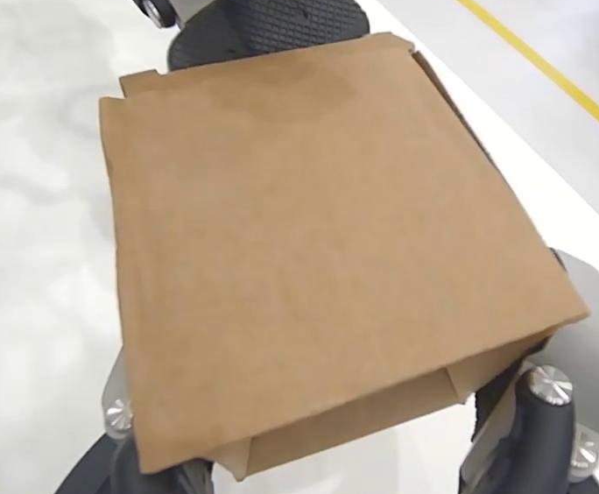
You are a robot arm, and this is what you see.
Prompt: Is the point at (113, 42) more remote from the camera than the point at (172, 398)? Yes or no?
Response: Yes.

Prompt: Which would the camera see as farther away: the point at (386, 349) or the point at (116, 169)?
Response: The point at (116, 169).

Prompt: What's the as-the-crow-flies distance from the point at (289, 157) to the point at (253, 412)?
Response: 2.0 inches.

